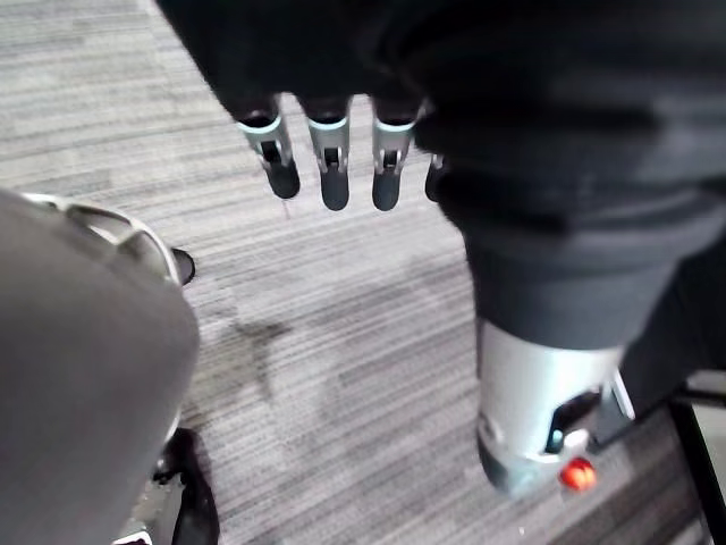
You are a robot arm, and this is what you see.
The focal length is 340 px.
By my estimate, the surface at <435, 311> is 65 centimetres from the camera.
The distance between the lens and the surface at <82, 294> is 13 centimetres.
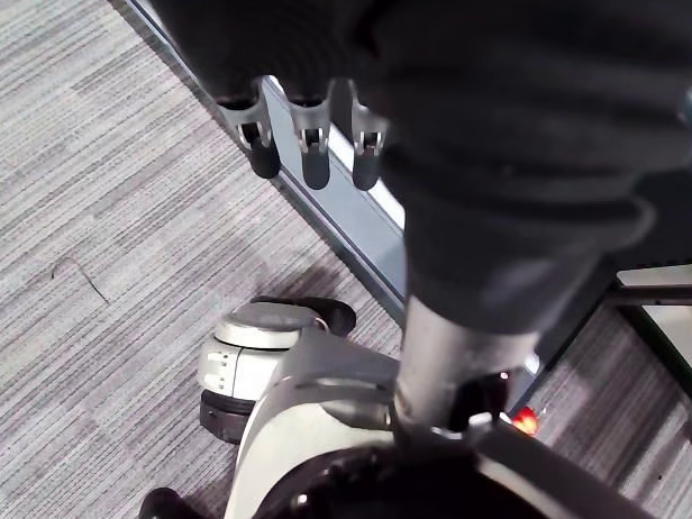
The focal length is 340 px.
By my estimate, the surface at <200, 326> is 57 centimetres from the camera.
The distance between the lens and the surface at <214, 84> is 10 centimetres.
